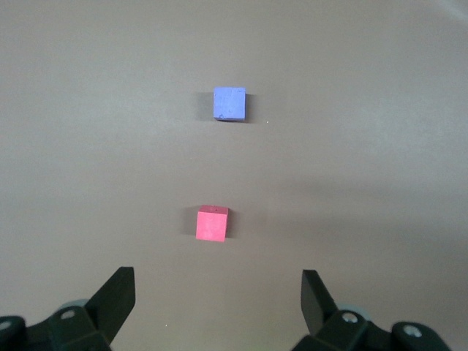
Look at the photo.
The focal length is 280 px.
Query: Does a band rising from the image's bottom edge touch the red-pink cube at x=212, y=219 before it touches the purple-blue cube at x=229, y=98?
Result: Yes.
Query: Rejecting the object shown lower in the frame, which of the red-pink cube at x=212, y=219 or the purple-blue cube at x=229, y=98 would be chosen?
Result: The purple-blue cube.
